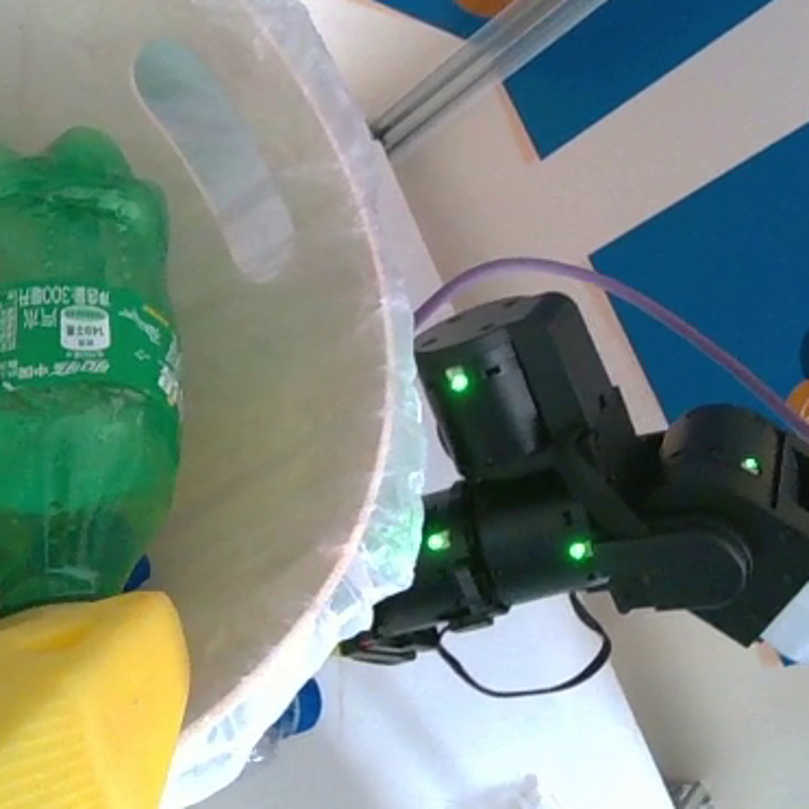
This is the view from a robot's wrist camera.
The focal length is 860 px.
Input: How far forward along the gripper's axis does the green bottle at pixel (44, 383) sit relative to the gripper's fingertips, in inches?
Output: 3.9
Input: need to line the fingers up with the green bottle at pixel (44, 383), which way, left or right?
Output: left
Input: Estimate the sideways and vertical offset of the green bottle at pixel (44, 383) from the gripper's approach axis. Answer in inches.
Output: 4.1 to the left, 1.0 down
